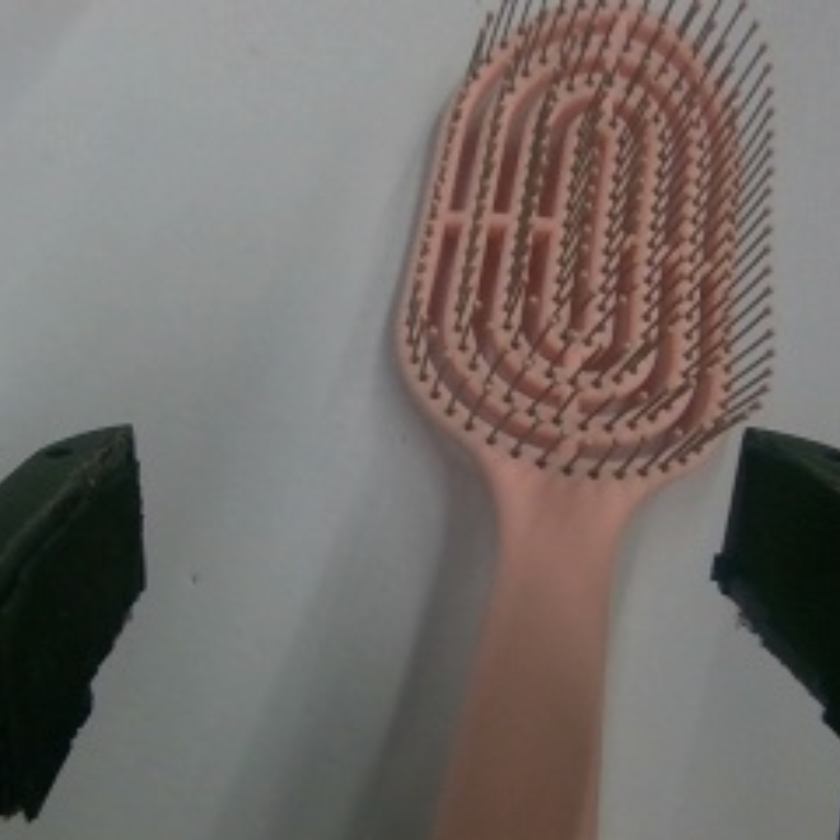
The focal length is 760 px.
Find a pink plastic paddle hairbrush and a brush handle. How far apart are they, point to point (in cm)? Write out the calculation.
Pink plastic paddle hairbrush: pixel (586, 355), depth ≈ 15.3 cm
Brush handle: pixel (519, 796), depth ≈ 11.8 cm
Gap across the image ≈ 7.4 cm
Depth gap = 15.3 - 11.8 = 3.5 cm
Distance = sqrt(gap across the image^2 + depth gap^2) = sqrt(7.4^2 + 3.5^2) = 8.2 cm
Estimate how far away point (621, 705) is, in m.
0.146
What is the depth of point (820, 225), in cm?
18.6
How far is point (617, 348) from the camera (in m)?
0.157
